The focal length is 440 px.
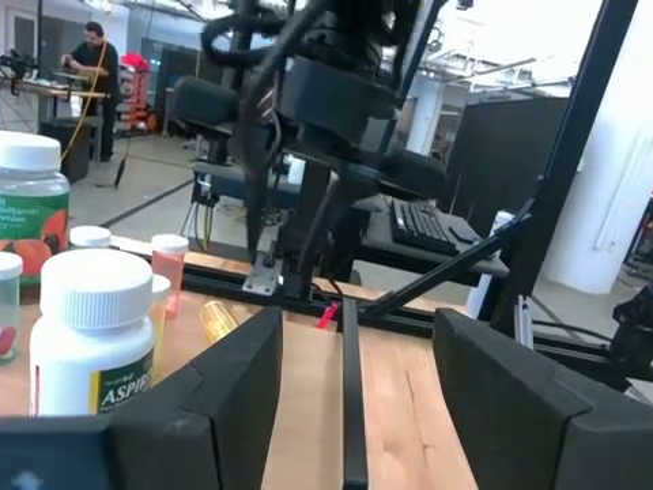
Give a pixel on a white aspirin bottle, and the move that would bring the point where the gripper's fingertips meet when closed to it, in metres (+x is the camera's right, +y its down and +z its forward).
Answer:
(91, 346), offset (-0.104, 0.021, 0.068)

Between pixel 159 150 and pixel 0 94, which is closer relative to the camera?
pixel 0 94

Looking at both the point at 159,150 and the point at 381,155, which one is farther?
the point at 159,150

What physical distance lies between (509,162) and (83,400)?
3885mm

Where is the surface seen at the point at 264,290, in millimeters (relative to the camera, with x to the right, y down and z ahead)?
(-104, 76, 734)

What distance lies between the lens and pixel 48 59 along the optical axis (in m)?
4.390

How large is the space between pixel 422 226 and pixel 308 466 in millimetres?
937

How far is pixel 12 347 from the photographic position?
262mm

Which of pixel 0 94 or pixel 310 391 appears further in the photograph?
pixel 0 94

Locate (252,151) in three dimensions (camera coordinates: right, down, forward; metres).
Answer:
(-0.048, -0.060, 0.286)

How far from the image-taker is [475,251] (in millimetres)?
711

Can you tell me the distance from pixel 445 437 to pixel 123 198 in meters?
3.874

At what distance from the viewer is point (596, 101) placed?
63.0 centimetres

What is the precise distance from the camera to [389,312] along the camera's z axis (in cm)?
73.3

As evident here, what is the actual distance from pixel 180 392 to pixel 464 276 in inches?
38.43

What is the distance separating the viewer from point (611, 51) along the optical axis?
1.993 feet

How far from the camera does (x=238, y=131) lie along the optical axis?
0.284m

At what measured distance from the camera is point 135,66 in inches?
191.03
